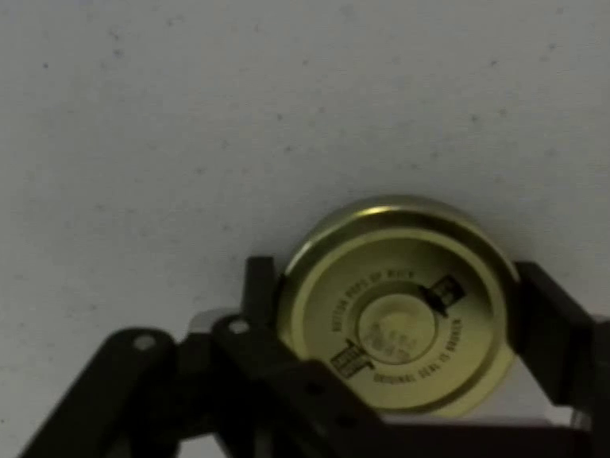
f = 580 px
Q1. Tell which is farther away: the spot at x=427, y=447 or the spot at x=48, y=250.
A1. the spot at x=48, y=250

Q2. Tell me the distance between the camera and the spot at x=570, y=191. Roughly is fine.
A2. 0.16 meters

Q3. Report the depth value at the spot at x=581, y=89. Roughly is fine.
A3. 0.15 meters

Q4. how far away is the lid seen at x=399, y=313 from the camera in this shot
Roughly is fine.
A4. 0.15 meters

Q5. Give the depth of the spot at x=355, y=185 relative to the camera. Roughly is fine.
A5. 0.16 meters

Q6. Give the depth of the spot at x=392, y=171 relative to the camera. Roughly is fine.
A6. 0.16 meters

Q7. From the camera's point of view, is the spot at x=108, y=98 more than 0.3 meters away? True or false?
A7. false

